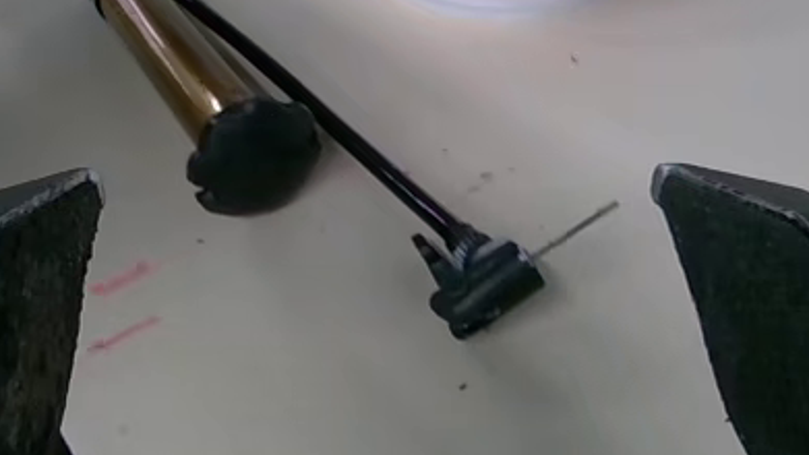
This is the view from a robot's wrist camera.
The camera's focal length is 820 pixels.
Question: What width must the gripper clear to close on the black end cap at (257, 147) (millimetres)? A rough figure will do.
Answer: 44 millimeters

